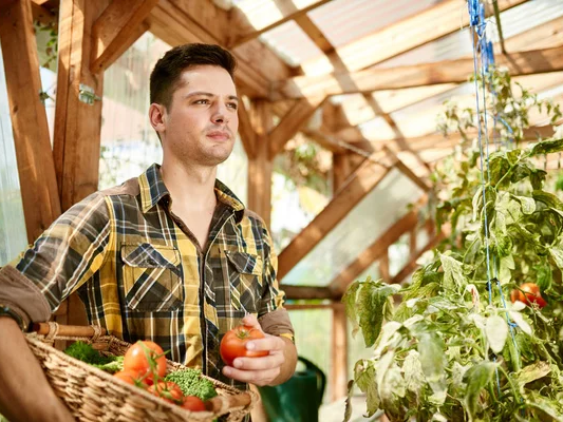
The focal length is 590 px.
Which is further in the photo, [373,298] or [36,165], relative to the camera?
[36,165]

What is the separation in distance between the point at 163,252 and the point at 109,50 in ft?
3.36

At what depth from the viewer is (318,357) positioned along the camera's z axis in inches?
222

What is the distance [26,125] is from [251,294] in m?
0.99

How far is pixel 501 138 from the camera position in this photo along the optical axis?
2664 mm

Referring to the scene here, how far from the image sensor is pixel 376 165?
434cm

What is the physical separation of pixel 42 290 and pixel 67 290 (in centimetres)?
8

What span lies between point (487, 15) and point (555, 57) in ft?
1.85

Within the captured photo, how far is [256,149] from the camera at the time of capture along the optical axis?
3640 mm

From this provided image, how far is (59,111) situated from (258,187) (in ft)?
5.54

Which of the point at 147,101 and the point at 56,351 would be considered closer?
the point at 56,351

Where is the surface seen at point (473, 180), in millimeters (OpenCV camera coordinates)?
(858, -134, 2640)

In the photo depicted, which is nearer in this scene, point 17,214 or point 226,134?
point 226,134

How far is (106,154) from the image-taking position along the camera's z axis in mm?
2445

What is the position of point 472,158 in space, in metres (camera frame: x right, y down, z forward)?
(0.86, -0.24, 2.67)

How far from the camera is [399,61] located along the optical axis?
433 centimetres

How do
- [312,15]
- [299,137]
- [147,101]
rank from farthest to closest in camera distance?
[299,137] → [312,15] → [147,101]

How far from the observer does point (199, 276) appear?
147 cm

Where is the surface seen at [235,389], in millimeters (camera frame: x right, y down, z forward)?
(-97, 375, 1238)

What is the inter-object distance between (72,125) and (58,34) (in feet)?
1.21

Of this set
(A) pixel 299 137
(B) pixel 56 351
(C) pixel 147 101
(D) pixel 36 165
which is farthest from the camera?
(A) pixel 299 137

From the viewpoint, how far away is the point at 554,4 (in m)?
3.79

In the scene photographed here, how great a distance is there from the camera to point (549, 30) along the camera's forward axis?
3.90 m
